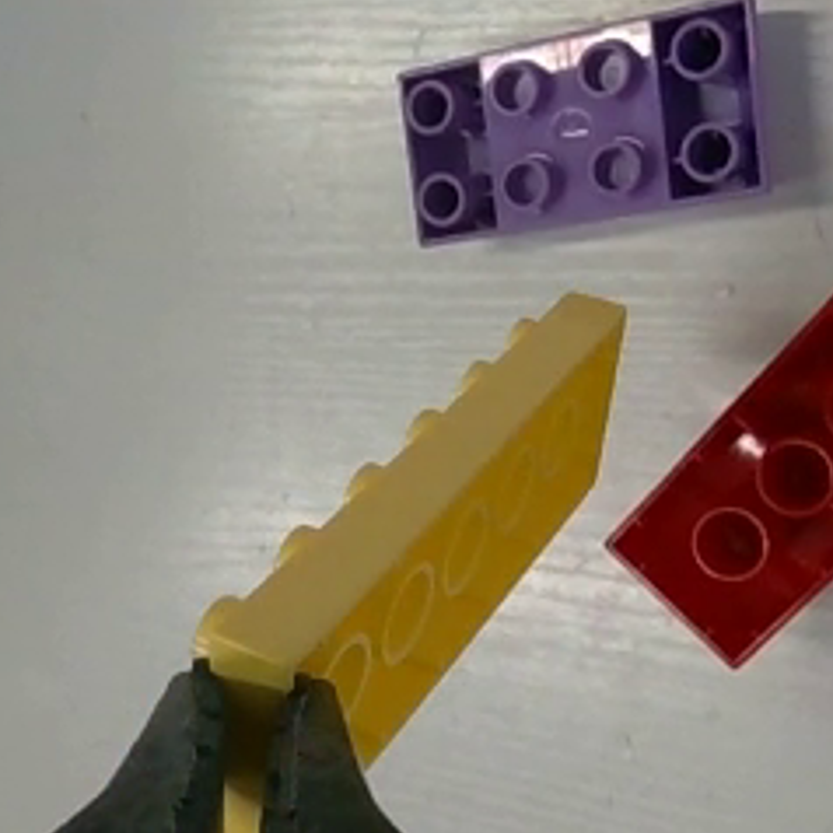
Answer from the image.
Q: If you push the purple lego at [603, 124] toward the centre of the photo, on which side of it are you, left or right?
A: right
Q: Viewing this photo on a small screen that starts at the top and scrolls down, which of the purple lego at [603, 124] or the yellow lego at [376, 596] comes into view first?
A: the purple lego
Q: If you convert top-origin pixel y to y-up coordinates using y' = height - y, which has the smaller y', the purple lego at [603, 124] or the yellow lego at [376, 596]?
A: the yellow lego
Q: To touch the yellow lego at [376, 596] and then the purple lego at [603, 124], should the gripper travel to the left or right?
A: right
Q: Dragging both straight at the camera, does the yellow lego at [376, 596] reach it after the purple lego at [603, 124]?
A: no
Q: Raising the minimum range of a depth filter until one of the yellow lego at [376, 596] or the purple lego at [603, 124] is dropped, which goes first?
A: the yellow lego
